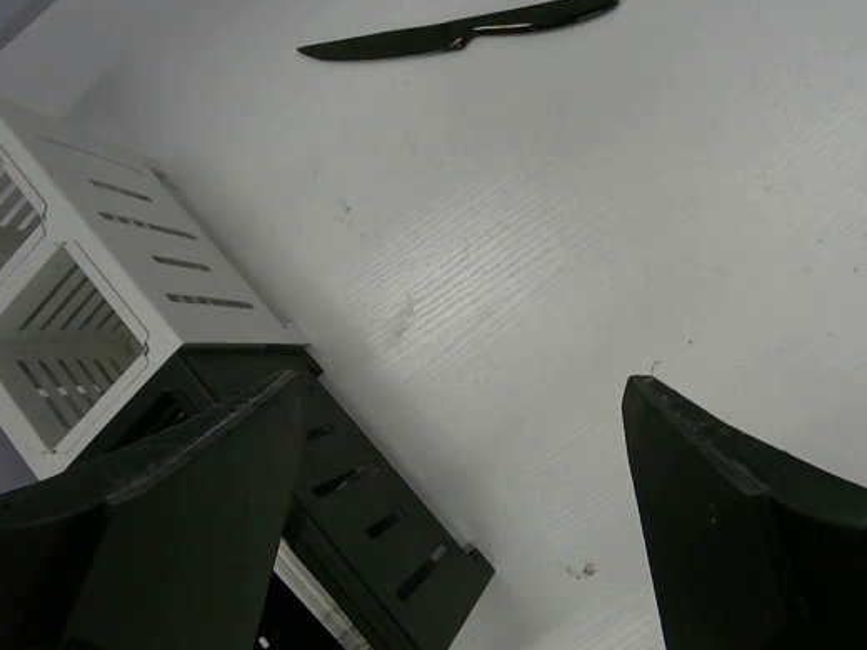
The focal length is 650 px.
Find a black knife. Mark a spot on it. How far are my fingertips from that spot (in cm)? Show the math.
Where the fingertips would meet: pixel (462, 387), depth: about 14.9 cm
Black knife: pixel (451, 35), depth: about 42.2 cm
Ahead = object depth - fingertip depth = 42.2 - 14.9 = 27.3 cm
Right of the fingertips: about -1.8 cm
Down from the fingertips: about -19.7 cm
Distance = sqrt(ahead^2 + right^2 + down^2) = sqrt(27.3^2 + (-1.8)^2 + (-19.7)^2) = 33.7 cm
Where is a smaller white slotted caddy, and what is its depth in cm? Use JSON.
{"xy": [44, 360], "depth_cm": 36.0}
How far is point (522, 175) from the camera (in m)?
0.410
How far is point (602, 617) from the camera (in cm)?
38.4
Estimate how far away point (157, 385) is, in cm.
30.7
